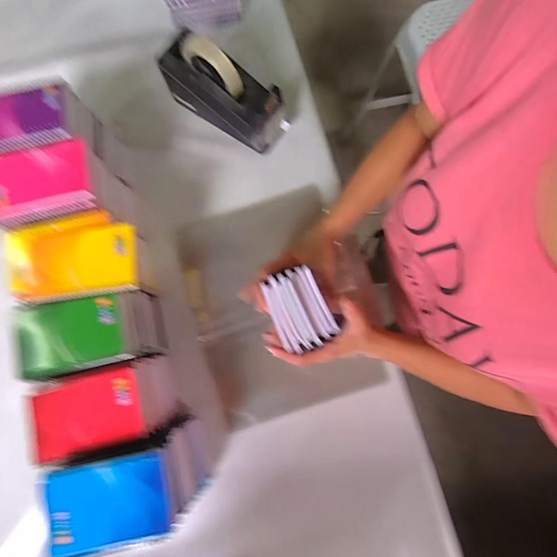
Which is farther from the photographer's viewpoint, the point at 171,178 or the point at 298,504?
the point at 171,178

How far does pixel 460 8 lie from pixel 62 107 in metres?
1.026

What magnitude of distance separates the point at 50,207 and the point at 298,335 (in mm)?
348

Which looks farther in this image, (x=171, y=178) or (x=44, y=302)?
(x=171, y=178)

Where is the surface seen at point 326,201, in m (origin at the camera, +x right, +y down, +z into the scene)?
(0.079, -0.126, 0.526)

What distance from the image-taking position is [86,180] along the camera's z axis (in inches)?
16.67

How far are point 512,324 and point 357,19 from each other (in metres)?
1.828

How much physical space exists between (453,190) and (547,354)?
0.458 ft

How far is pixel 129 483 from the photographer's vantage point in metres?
0.348

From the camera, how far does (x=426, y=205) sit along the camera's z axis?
28.6cm

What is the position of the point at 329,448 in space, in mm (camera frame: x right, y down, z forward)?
(80, 266, 499)

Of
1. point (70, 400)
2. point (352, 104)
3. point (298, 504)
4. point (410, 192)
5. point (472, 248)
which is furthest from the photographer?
point (352, 104)

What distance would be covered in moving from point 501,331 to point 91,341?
1.357 feet

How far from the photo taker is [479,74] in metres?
0.232

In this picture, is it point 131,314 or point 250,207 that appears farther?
point 250,207

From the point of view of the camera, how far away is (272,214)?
20.69 inches

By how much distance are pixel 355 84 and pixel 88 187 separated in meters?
1.652

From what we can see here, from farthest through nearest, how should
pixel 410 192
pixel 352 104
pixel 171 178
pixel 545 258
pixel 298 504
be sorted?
pixel 352 104 → pixel 171 178 → pixel 298 504 → pixel 410 192 → pixel 545 258

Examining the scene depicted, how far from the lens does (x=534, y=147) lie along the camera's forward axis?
0.676ft

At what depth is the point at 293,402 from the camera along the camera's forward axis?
46.8cm

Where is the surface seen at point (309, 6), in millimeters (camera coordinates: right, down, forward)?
(142, -1257, 1478)

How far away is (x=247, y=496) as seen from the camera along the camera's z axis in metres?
0.461

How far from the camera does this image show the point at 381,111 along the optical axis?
4.335ft
